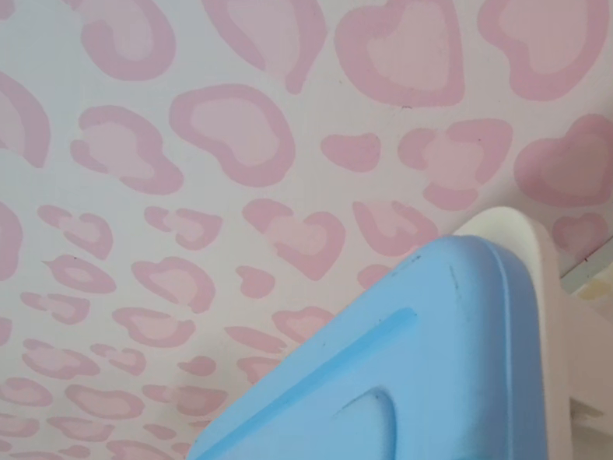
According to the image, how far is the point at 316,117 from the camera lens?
0.34m

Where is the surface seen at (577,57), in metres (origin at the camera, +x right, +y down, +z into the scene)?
(0.150, -0.093, 0.273)

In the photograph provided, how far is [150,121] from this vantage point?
1.212 feet

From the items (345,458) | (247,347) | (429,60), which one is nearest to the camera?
(345,458)

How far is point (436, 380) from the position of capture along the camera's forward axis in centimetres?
13.6

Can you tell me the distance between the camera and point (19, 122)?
39.1 centimetres

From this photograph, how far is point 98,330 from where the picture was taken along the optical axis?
1.765 feet

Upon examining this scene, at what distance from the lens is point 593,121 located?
11.61 inches

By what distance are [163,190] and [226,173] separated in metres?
0.05

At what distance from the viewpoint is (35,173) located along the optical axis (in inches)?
16.46

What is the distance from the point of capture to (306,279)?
0.45m

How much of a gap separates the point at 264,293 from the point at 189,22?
21.3 centimetres

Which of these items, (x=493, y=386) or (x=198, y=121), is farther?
(x=198, y=121)

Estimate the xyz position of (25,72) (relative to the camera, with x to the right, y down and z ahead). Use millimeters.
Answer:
(-146, -79, 365)

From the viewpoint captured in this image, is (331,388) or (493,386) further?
(331,388)

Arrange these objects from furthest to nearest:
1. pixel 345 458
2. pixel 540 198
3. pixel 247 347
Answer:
pixel 247 347
pixel 540 198
pixel 345 458

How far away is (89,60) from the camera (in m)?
0.35

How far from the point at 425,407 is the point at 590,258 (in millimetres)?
287

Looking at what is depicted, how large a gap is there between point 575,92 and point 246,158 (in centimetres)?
21.2

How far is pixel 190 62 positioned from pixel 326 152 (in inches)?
3.39

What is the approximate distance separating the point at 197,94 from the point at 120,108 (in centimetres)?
4.9

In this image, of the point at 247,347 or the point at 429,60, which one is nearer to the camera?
the point at 429,60

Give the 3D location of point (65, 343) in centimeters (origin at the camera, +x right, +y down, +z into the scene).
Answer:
(-20.6, 10.0, 56.1)
